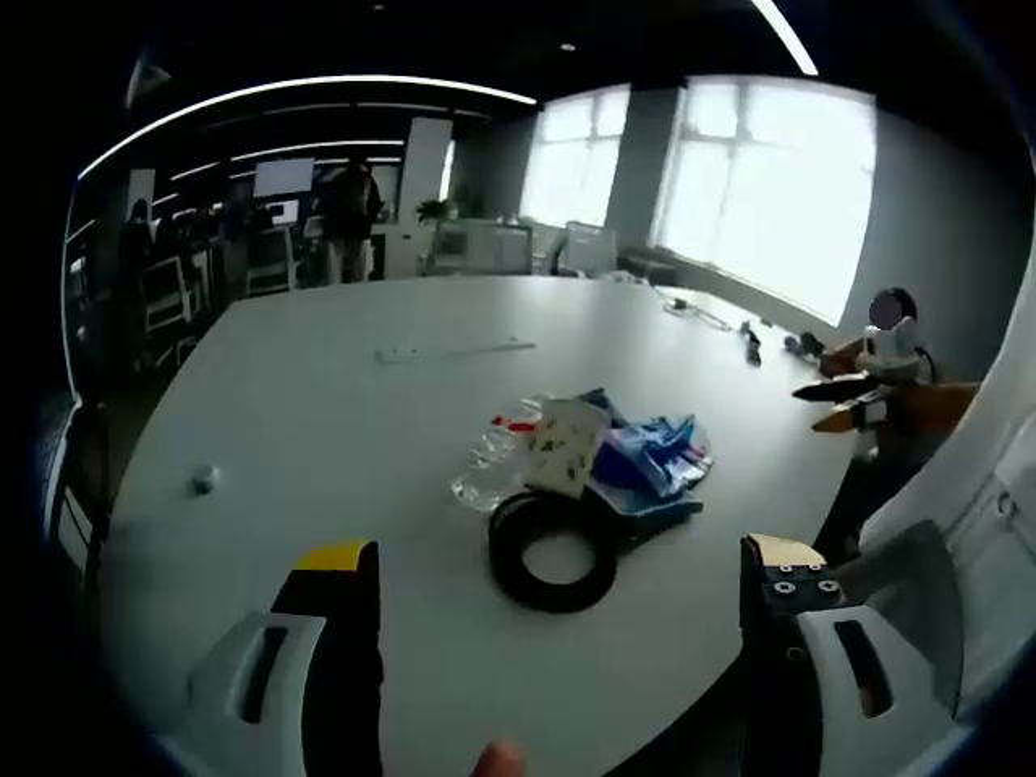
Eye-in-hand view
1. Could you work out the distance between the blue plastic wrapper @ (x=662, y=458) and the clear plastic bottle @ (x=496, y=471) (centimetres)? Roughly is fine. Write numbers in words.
eighteen centimetres
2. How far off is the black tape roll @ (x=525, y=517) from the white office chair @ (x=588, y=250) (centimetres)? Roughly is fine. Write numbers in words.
two hundred twenty-four centimetres
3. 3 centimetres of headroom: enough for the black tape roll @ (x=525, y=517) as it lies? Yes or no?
yes
